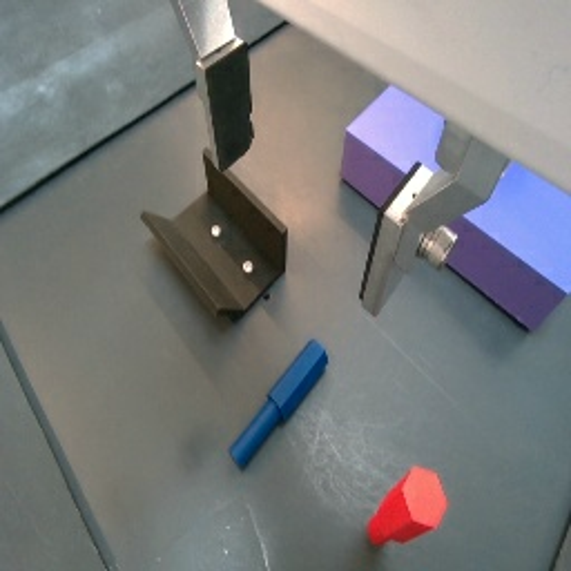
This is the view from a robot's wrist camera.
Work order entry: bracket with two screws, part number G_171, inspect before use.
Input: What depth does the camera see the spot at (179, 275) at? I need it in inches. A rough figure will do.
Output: 14 inches.
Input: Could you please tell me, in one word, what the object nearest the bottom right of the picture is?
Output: Peg
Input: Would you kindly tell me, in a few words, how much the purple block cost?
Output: Sorry, the photo can't show that.
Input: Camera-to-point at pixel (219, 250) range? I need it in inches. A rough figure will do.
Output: 14 inches.
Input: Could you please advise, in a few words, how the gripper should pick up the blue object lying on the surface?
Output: Grasp gently across its thicker section, please.
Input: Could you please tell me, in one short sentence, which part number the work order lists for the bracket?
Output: The part number listed is G_171.
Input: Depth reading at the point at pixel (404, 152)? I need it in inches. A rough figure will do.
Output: 14 inches.
